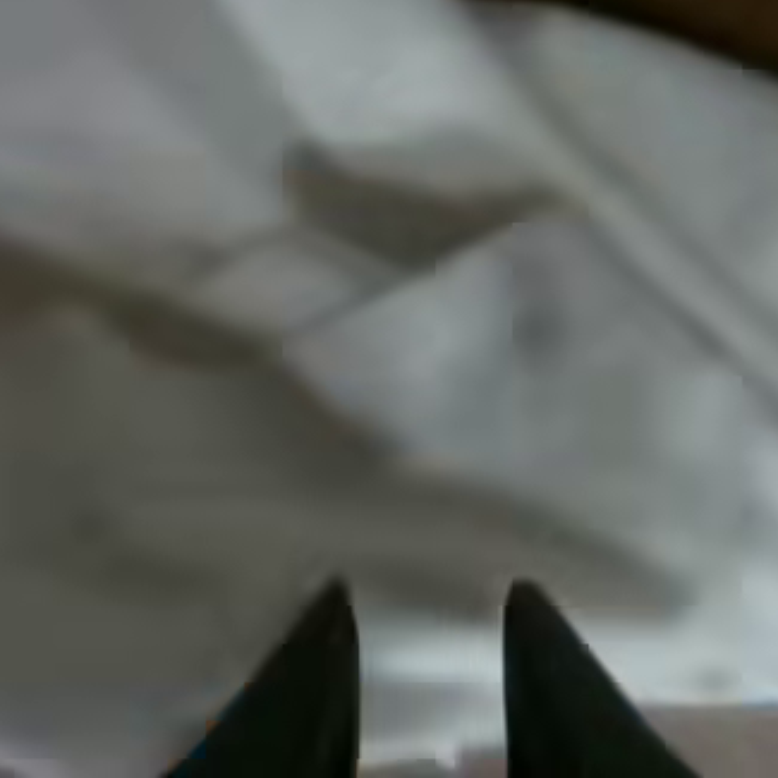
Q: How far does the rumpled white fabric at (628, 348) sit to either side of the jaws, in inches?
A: 1.5 inches right
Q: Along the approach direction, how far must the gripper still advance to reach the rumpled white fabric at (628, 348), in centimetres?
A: 6.8 centimetres
